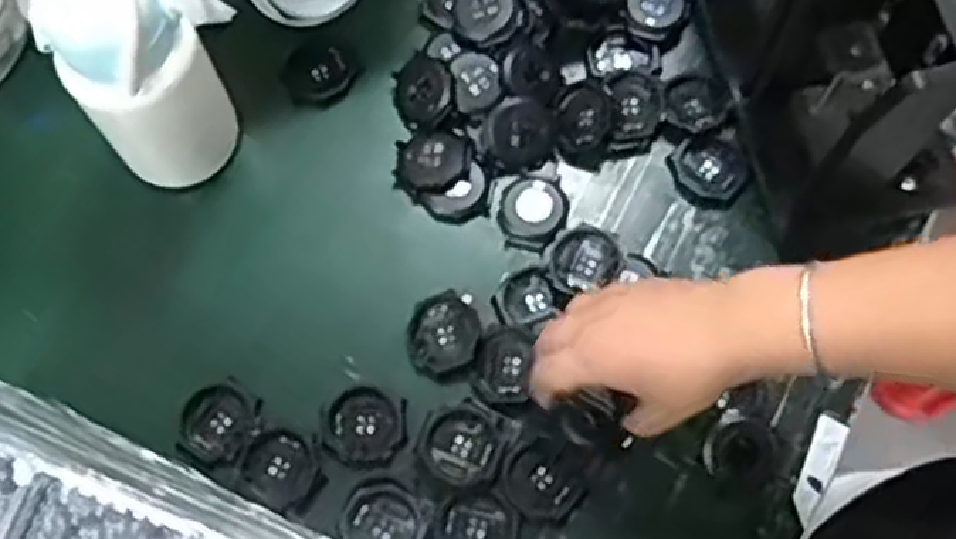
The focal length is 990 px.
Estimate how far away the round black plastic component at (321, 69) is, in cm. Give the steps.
Edge pixels: (280, 74), (360, 73)
Actual size ≈ 5.8 cm
Size in the image = √((360 - 280)² + (74 - 73)²) = 80 px
Depth = focal length × actual size / size in the image = 990 × 5.8 / 80 = 71.8 cm
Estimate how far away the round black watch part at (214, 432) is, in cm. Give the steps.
Edge pixels: (218, 383), (218, 467)
Actual size ≈ 5.3 cm
Size in the image = 467 - 383 = 84 px
Depth = focal length × actual size / size in the image = 990 × 5.3 / 84 = 62.5 cm
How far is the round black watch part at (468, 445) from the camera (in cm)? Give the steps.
Edge pixels: (424, 424), (500, 462)
Actual size ≈ 5.3 cm
Size in the image = √((500 - 424)² + (462 - 424)²) = 85 px
Depth = focal length × actual size / size in the image = 990 × 5.3 / 85 = 61.7 cm
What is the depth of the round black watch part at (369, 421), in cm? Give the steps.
Edge pixels: (322, 429), (406, 429)
Actual size ≈ 5.3 cm
Size in the image = 406 - 322 = 84 px
Depth = focal length × actual size / size in the image = 990 × 5.3 / 84 = 62.5 cm
